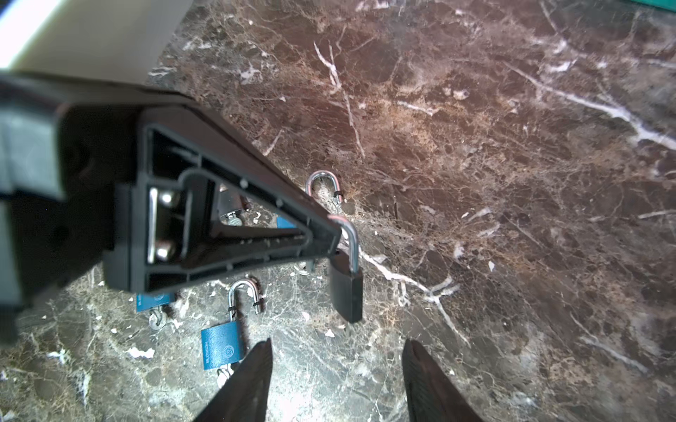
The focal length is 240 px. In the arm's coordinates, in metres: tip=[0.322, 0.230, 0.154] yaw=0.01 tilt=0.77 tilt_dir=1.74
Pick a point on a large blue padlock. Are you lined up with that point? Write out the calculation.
Large blue padlock: pixel (224, 350)
Going straight down, the gripper lands at: (355, 319)
Offset right in the picture ~ -0.125 m
Offset up in the picture ~ -0.025 m
Picture right, in the arm's axes = (cos(yaw), sin(yaw)) = (cos(0.01), sin(0.01)) = (1.000, 0.010)
Picture up, in the arm's axes = (-sin(yaw), cos(yaw)) = (-0.010, 1.000)
Move = offset right * picture right + offset up * picture up = -0.125 * (1.000, 0.010) + (-0.025) * (-0.010, 1.000) = (-0.125, -0.026) m
New position = tip + move = (0.322, 0.230) + (-0.125, -0.026) = (0.197, 0.204) m
Length of the move = sqrt((-0.125)**2 + (-0.026)**2) = 0.128 m
Lined up (within 0.02 m)? 0.128 >= 0.02, so no
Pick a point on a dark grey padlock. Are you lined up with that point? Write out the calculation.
Dark grey padlock: pixel (346, 282)
Going straight down, the gripper lands at: (355, 319)
Offset right in the picture ~ 0.004 m
Offset up in the picture ~ 0.027 m
Picture right, in the arm's axes = (cos(yaw), sin(yaw)) = (cos(0.01), sin(0.01)) = (1.000, 0.010)
Picture up, in the arm's axes = (-sin(yaw), cos(yaw)) = (-0.010, 1.000)
Move = offset right * picture right + offset up * picture up = 0.004 * (1.000, 0.010) + 0.027 * (-0.010, 1.000) = (0.004, 0.027) m
New position = tip + move = (0.322, 0.230) + (0.004, 0.027) = (0.326, 0.257) m
Length of the move = sqrt(0.004**2 + 0.027**2) = 0.027 m
Lined up (within 0.02 m)? 0.027 >= 0.02, so no
